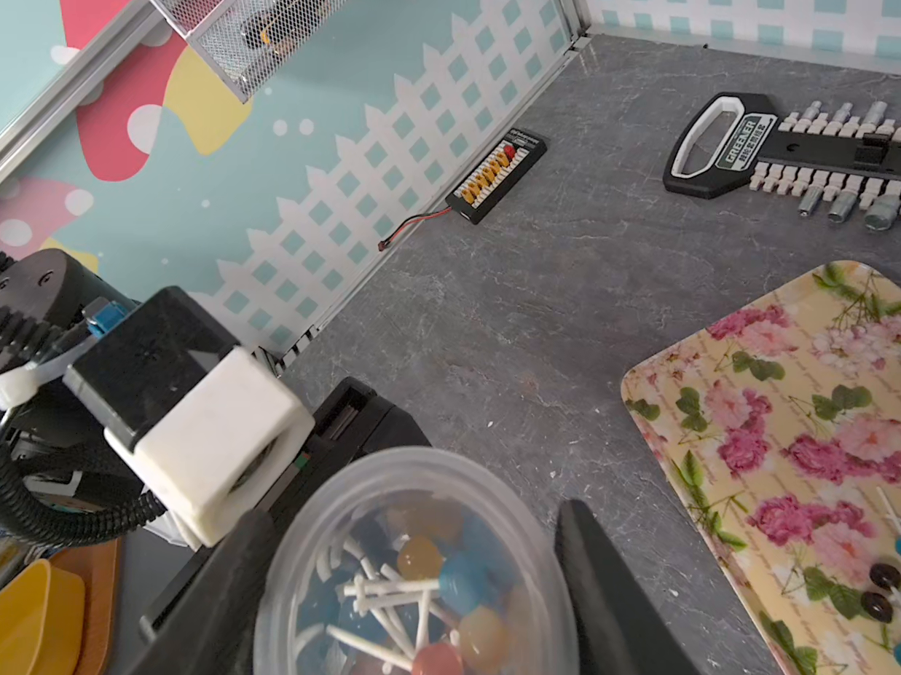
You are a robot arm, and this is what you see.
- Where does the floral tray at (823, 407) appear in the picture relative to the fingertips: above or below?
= above
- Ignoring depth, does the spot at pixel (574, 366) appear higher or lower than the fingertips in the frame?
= higher
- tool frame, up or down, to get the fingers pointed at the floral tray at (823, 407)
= down
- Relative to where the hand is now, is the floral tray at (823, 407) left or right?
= right
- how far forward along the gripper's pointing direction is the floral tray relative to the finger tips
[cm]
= 21.6
